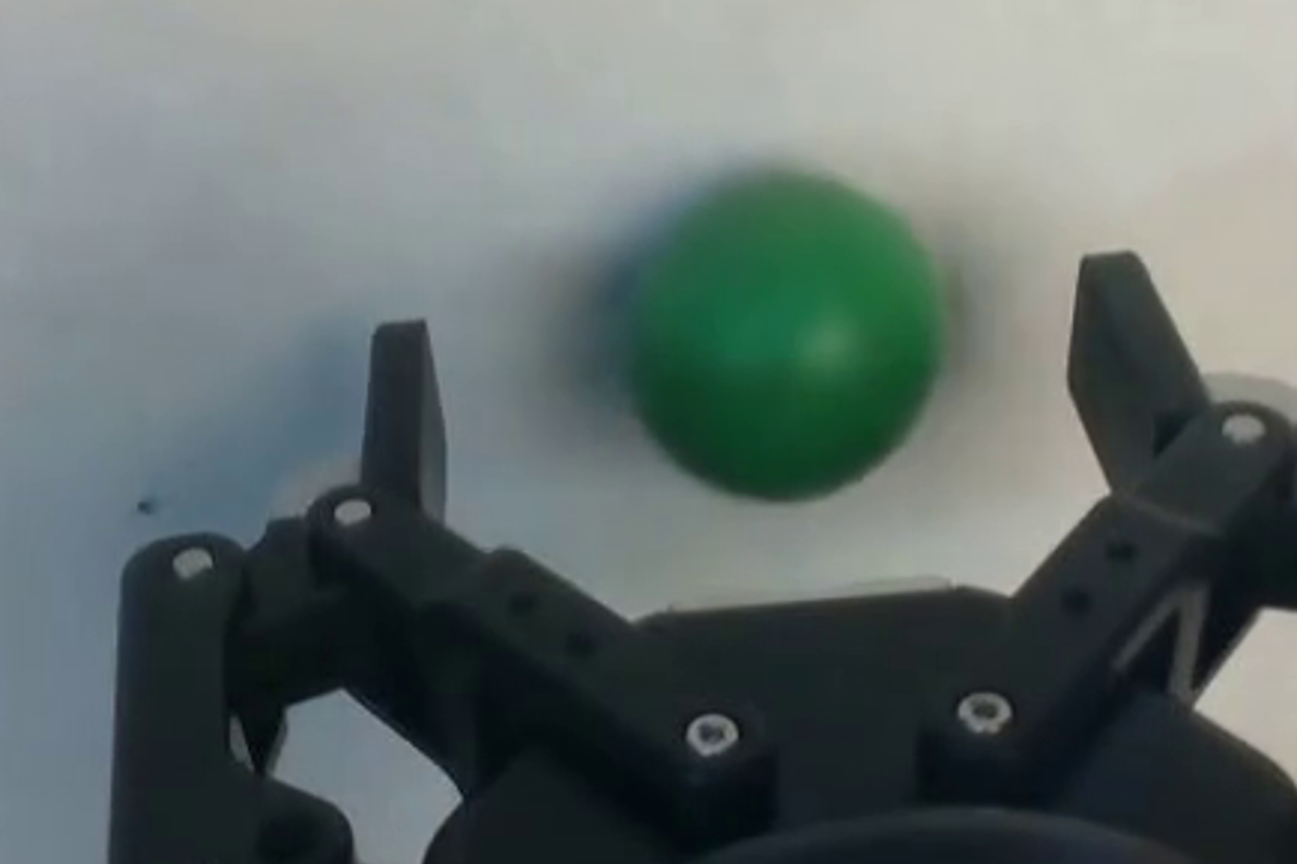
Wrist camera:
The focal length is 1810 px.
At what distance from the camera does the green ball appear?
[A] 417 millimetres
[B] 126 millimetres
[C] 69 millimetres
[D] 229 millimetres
[D]
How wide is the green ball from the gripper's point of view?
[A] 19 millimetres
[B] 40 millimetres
[B]
